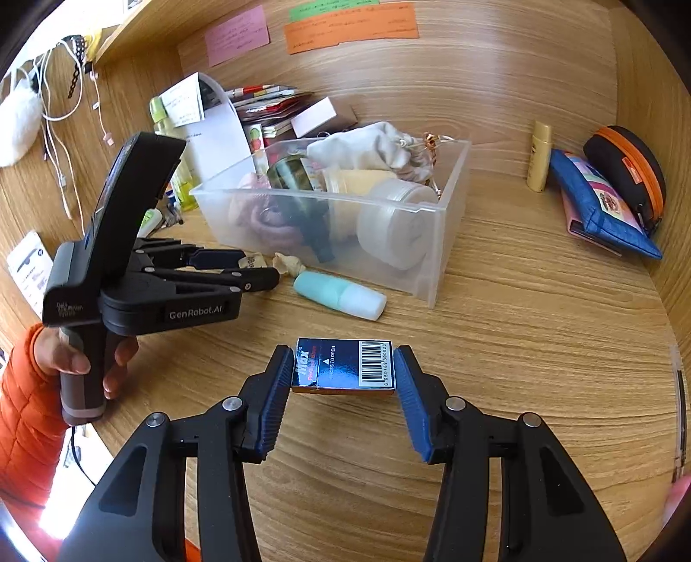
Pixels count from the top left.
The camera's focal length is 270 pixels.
Input: For the spot at pixel <283, 301> and the dark blue staple box at <343, 365>, which is farther from the camera? Answer in JSON.
Output: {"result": "spot at pixel <283, 301>"}
Input: How distant is the dark blue staple box at <343, 365> from the spot at pixel <518, 311>? Give it in cm. Answer in JSON.
Output: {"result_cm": 14}
Input: The spot at pixel <297, 116> vs the spot at pixel <382, 419>: how much deeper into the scene is the first? Give it in cm. Answer in JSON.
Output: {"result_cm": 20}
Input: what depth is the spot at pixel <565, 330> at
Give it in cm. Answer in JSON.
Output: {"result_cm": 14}
